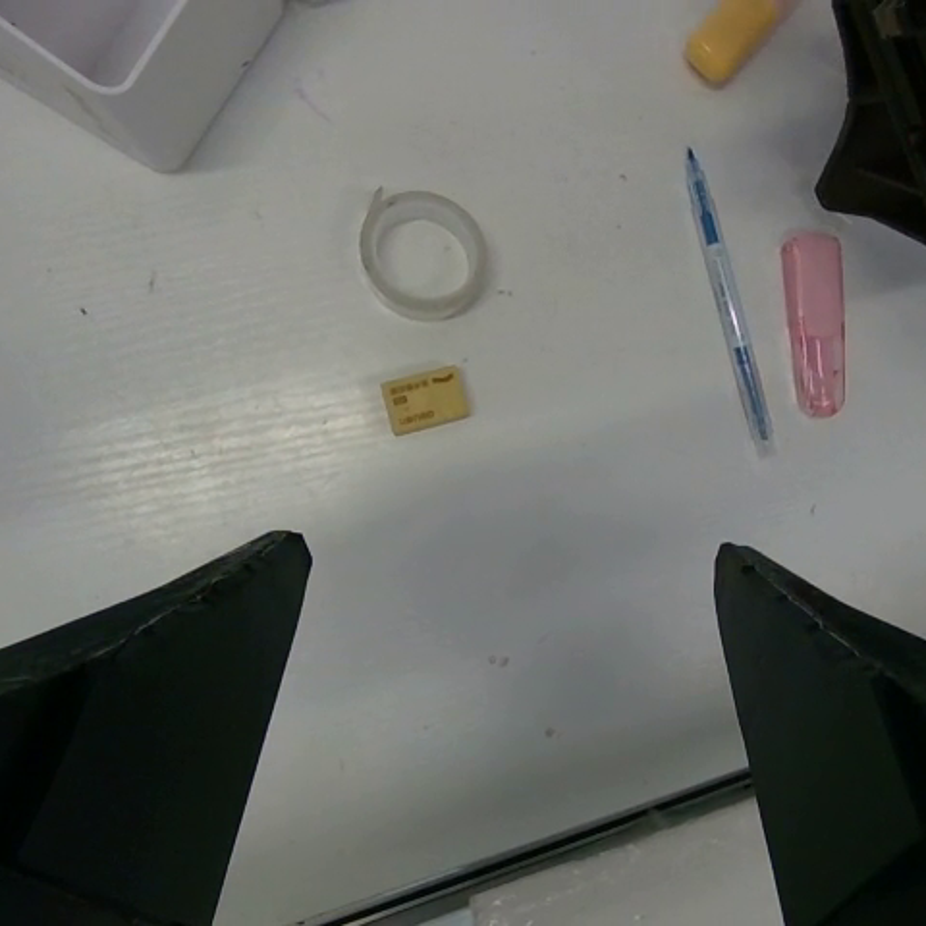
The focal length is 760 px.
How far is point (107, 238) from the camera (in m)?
0.299
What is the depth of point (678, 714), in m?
0.349
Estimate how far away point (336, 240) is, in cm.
31.7
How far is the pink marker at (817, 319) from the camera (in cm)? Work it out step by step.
True size: about 8.7 cm
Opposite edges: (809, 231), (826, 418)
Size in pixels = sqrt((826 - 809)^2 + (418 - 231)^2) = 188 px
Distance = focal length * true size / size in pixels = 760 * 8.7 / 188 = 35.2 cm
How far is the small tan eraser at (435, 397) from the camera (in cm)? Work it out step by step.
True size: about 3.2 cm
Opposite edges: (386, 410), (463, 391)
Size in pixels = sqrt((463 - 386)^2 + (410 - 391)^2) = 79 px
Distance = focal length * true size / size in pixels = 760 * 3.2 / 79 = 30.8 cm
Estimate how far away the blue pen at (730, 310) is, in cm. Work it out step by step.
True size: about 14.5 cm
Opposite edges: (687, 149), (769, 453)
Size in pixels = sqrt((769 - 687)^2 + (453 - 149)^2) = 315 px
Distance = focal length * true size / size in pixels = 760 * 14.5 / 315 = 35.0 cm
